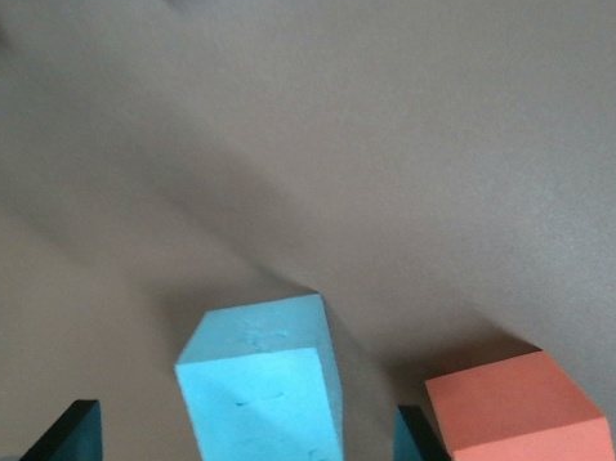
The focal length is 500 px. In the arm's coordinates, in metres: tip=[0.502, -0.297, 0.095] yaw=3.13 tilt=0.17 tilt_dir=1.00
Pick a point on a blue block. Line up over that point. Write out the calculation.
Blue block: at (257, 374)
Going straight down, the gripper lands at: (264, 367)
Gap right in the picture: about -0.003 m
Gap up in the picture: about -0.004 m
Picture right, in the arm's axes = (cos(yaw), sin(yaw)) = (cos(3.13), sin(3.13)) = (-1.000, 0.012)
Picture up, in the arm's axes = (-sin(yaw), cos(yaw)) = (-0.012, -1.000)
Move = gap right * picture right + gap up * picture up = -0.003 * (-1.000, 0.012) + (-0.004) * (-0.012, -1.000) = (0.003, 0.004) m
New position = tip + move = (0.502, -0.297) + (0.003, 0.004) = (0.505, -0.293) m
Distance to move = sqrt(0.003^2 + 0.004^2) = 0.005 m
Already lined up (within 0.02 m)? 0.005 < 0.02, so yes
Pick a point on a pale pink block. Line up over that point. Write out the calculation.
Pale pink block: at (514, 416)
Going straight down, the gripper lands at: (264, 367)
Gap right in the picture: about 0.107 m
Gap up in the picture: about -0.028 m
Picture right, in the arm's axes = (cos(yaw), sin(yaw)) = (cos(3.13), sin(3.13)) = (-1.000, 0.012)
Picture up, in the arm's axes = (-sin(yaw), cos(yaw)) = (-0.012, -1.000)
Move = gap right * picture right + gap up * picture up = 0.107 * (-1.000, 0.012) + (-0.028) * (-0.012, -1.000) = (-0.107, 0.029) m
New position = tip + move = (0.502, -0.297) + (-0.107, 0.029) = (0.395, -0.268) m
Distance to move = sqrt((-0.107)^2 + 0.029^2) = 0.111 m
Already lined up (within 0.02 m)? 0.111 >= 0.02, so no
